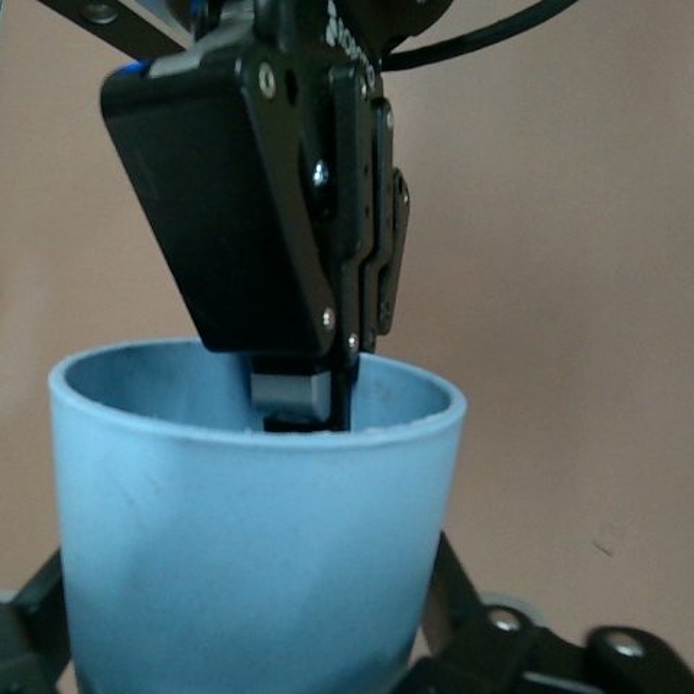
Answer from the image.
- In the gripper's own coordinates, how far up or down is the cup seen at (x=239, y=557) from its approach axis? Round it. Reply in plain English.
- Go 0.03 m up.
